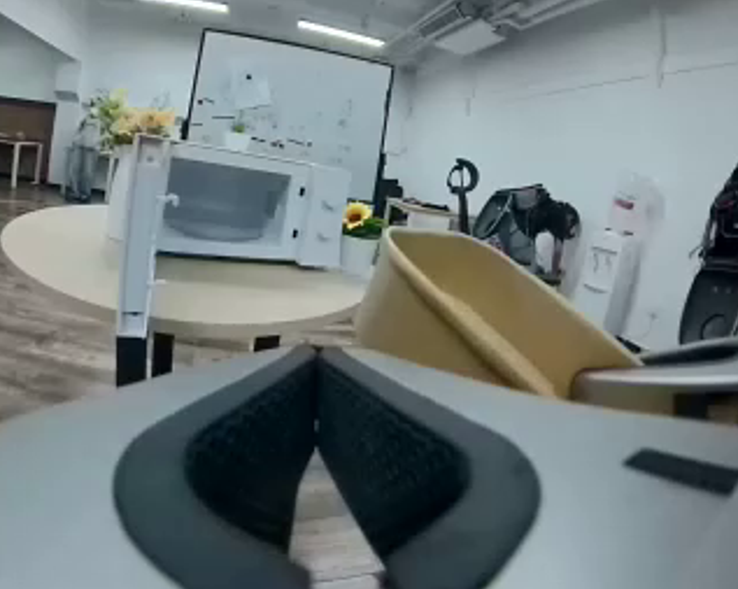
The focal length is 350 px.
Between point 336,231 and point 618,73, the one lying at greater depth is point 618,73.
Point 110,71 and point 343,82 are 4.26 m apart.
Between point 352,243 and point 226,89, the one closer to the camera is point 352,243.
